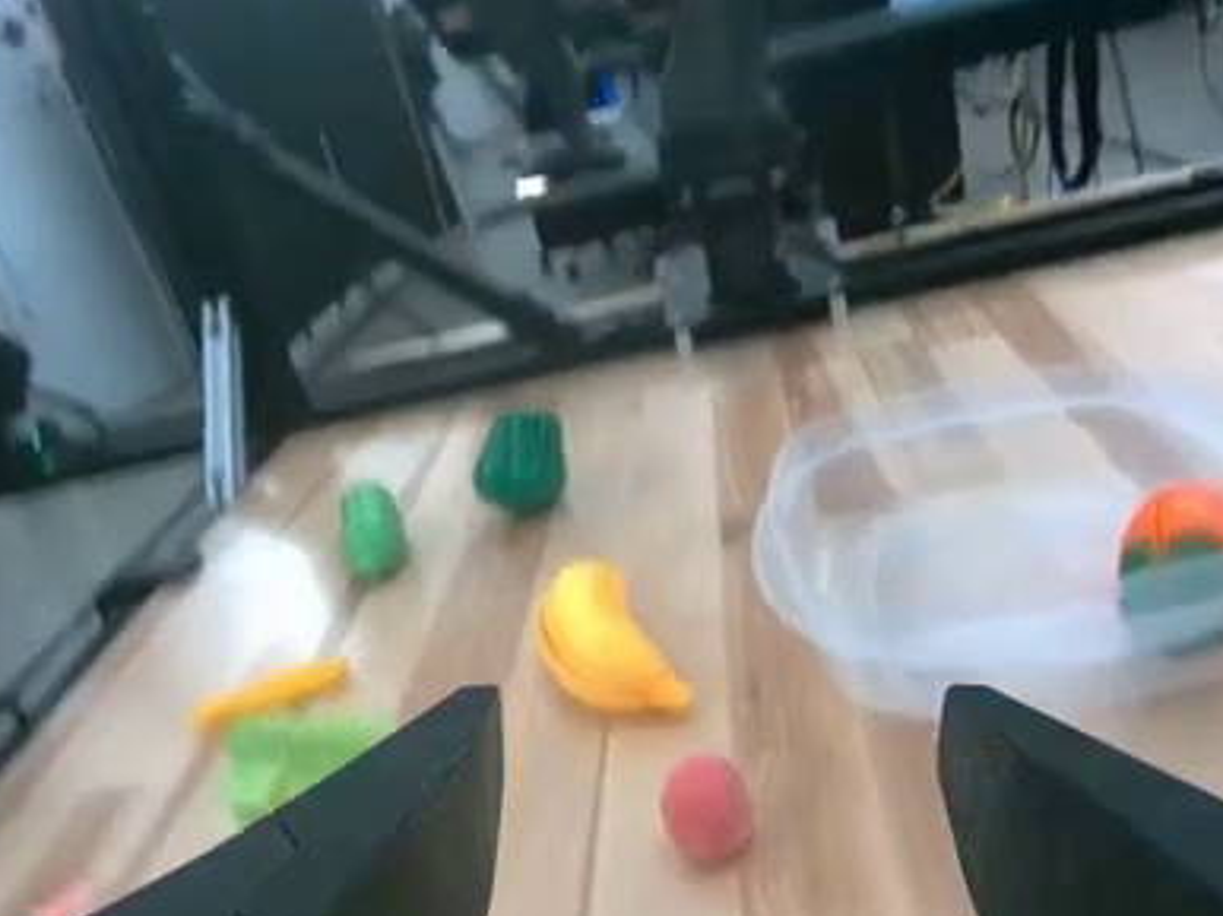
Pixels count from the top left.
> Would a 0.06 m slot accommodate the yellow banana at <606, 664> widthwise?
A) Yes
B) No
A
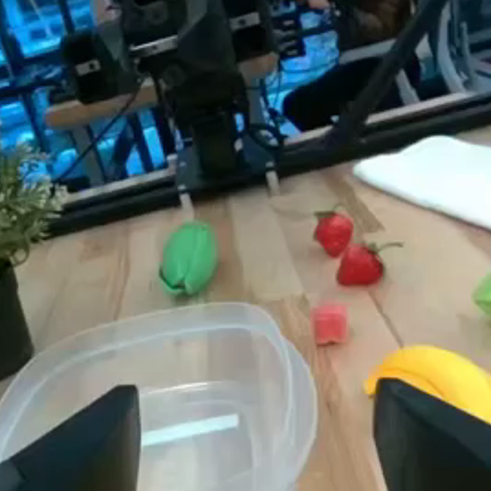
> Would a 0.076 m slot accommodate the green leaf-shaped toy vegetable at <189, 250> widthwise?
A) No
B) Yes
B
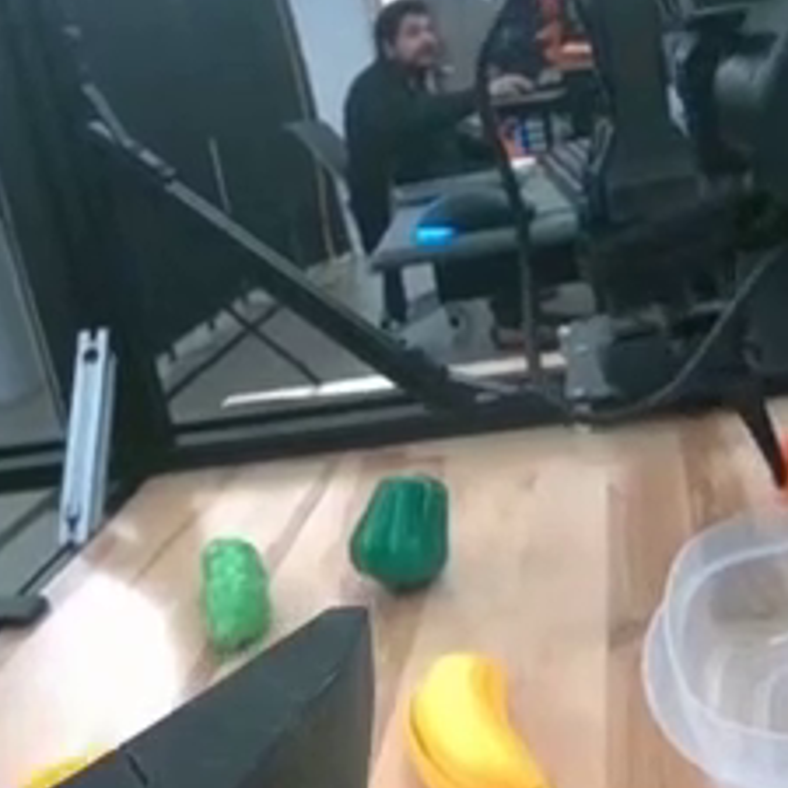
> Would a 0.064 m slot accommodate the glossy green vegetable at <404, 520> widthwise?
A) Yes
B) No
A
